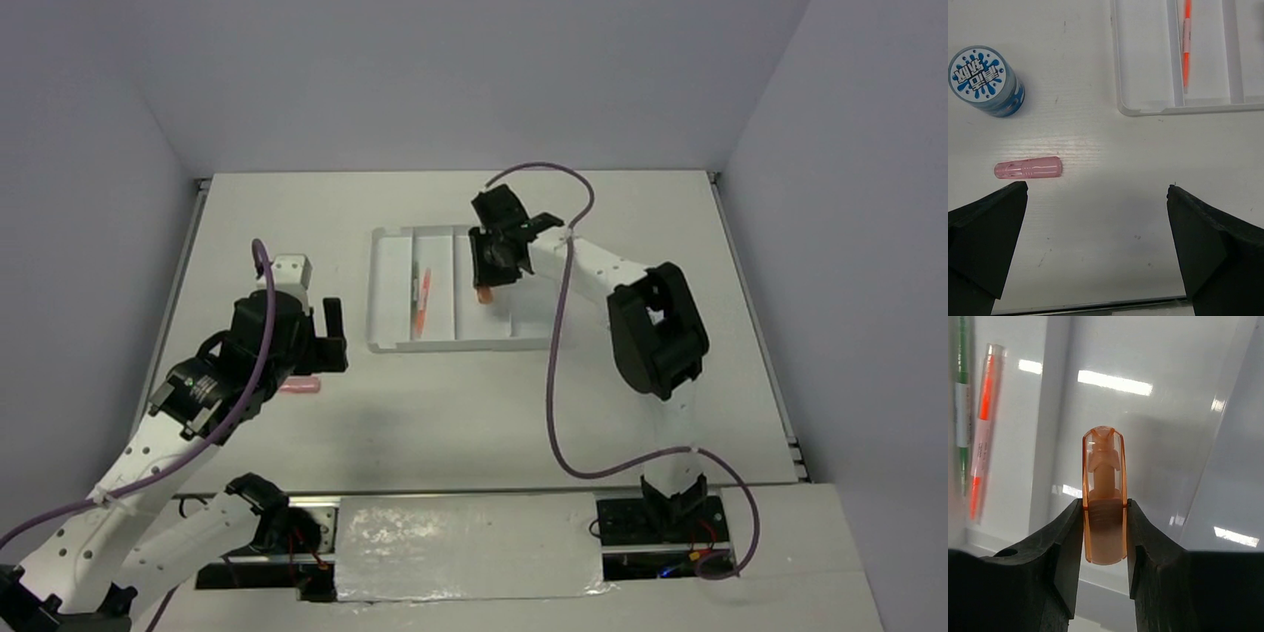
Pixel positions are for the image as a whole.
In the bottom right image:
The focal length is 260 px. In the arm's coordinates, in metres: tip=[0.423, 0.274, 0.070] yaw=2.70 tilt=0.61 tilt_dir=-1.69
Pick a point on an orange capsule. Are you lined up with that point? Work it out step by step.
Orange capsule: at (1103, 474)
Spot straight below the gripper: (1104, 505)
Gap right in the image ≈ 0.001 m
Gap up in the image ≈ 0.021 m
Image right, in the arm's axes = (cos(yaw), sin(yaw)) = (cos(2.70), sin(2.70)) = (-0.904, 0.427)
Image up, in the arm's axes = (-sin(yaw), cos(yaw)) = (-0.427, -0.904)
Move = gap right * image right + gap up * image up = 0.001 * (-0.904, 0.427) + 0.021 * (-0.427, -0.904) = (-0.010, -0.019) m
Goal = tip + move = (0.423, 0.274) + (-0.010, -0.019) = (0.413, 0.255) m
Distance to move = sqrt((-0.010)^2 + (-0.019)^2) = 0.021 m
Lined up (within 0.02 m)? 0.021 >= 0.02, so no
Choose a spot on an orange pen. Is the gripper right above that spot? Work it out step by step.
Orange pen: at (981, 428)
Spot straight below the gripper: (1104, 505)
Gap right in the image ≈ -0.108 m
Gap up in the image ≈ 0.036 m
Image right, in the arm's axes = (cos(yaw), sin(yaw)) = (cos(2.70), sin(2.70)) = (-0.904, 0.427)
Image up, in the arm's axes = (-sin(yaw), cos(yaw)) = (-0.427, -0.904)
Move = gap right * image right + gap up * image up = -0.108 * (-0.904, 0.427) + 0.036 * (-0.427, -0.904) = (0.082, -0.079) m
Goal = tip + move = (0.423, 0.274) + (0.082, -0.079) = (0.505, 0.195) m
Distance to move = sqrt(0.082^2 + (-0.079)^2) = 0.114 m
Lined up (within 0.02 m)? 0.114 >= 0.02, so no
